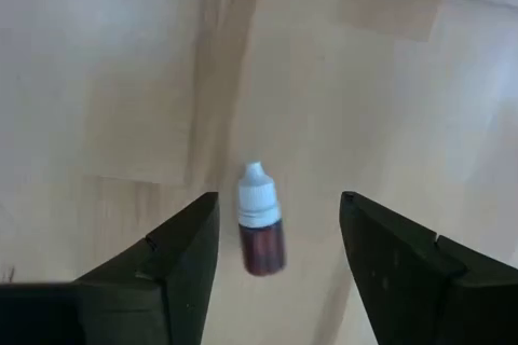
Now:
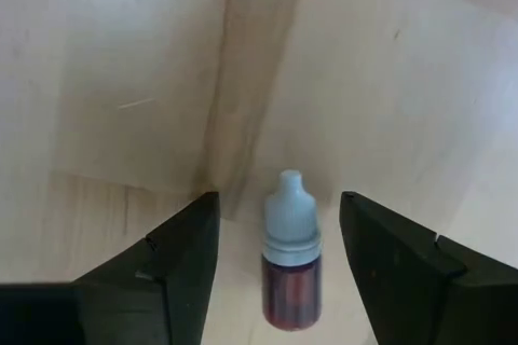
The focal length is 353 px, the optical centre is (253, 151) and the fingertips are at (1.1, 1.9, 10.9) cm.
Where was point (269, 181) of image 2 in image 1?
[238, 168]
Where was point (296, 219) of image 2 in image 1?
[261, 195]
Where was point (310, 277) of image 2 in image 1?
[272, 231]
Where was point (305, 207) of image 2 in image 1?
[264, 183]
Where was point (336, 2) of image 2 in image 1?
[274, 39]
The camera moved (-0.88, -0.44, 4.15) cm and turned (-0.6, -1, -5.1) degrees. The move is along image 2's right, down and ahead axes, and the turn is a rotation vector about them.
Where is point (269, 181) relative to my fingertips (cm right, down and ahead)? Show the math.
Match in image 1: (238, 168)
Lens distortion: small
With the camera's turn undone = (238, 168) rotated by (0.6, 1, 5.1) degrees = (243, 163)
Disparity in x = 243 - 269 = -26 px
Pixels from centre = 243 - 253 = -10 px
Depth = (focal length × move right - pixels from centre × move ahead) / disparity = (353 × (-0.88) - (-10) × 4.15) / (-26) = (-310.64 - (-41.5)) / (-26) = -269.14 / (-26) = 10.4 cm
Right of the camera = (x - centre x) × depth / focal length = (269 - 253) × 10.4 / 353 = 0.5 cm
Down from the camera = (y - centre y) × depth / focal length = (181 - 151) × 10.4 / 353 = 0.9 cm
From the fingertips = (right, down, depth) - fingertips = (0.5, 0.9, 10.4) - (1.1, 1.9, 10.9) = (-0.6, -1.0, -0.5) cm
Would closing now pinch that exact spot? maybe
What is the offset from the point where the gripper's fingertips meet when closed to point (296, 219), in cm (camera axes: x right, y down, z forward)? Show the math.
Match in image 1: (261, 195)
Lens distortion: small
With the camera's turn undone = (261, 195) rotated by (0.6, 1, 5.1) degrees = (263, 192)
Disparity in x = 263 - 296 = -33 px
Pixels from centre = 263 - 253 = 10 px
Depth = (focal length × move right - pixels from centre × move ahead) / disparity = (353 × (-0.88) - 10 × 4.15) / (-33) = (-310.64 - 41.5) / (-33) = -352.14 / (-33) = 10.7 cm
Right of the camera = (x - centre x) × depth / focal length = (296 - 253) × 10.7 / 353 = 1.3 cm
Down from the camera = (y - centre y) × depth / focal length = (219 - 151) × 10.7 / 353 = 2.1 cm
From the fingertips = (right, down, depth) - fingertips = (1.3, 2.1, 10.7) - (1.1, 1.9, 10.9) = (0.2, 0.2, -0.2) cm
Would closing now pinch that exact spot? yes
